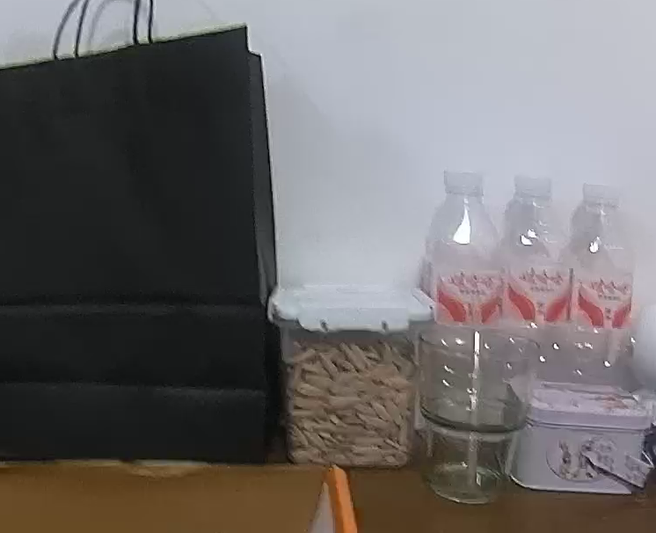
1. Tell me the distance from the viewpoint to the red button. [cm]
There isn't a red button in this view.
2. Looking at this photo, what's the depth of the seed jar in cm?
47.7 centimeters
